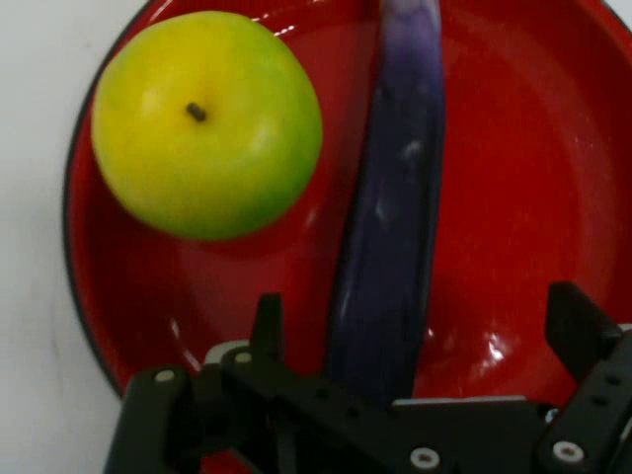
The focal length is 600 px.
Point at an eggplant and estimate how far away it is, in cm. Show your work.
Position in the image: (390, 248)
Endpoints: (356, 196), (437, 206)
Span in pixels = √((437 − 356)² + (206 − 196)²) = 82 px
True span ≈ 2.7 cm
Depth = focal length × true span ÷ span in pixels = 600 × 2.7 ÷ 82 = 19.8 cm
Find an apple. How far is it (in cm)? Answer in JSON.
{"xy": [207, 122], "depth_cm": 19.6}
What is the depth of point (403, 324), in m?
0.19
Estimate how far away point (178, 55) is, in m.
0.20
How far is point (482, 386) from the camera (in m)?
0.23
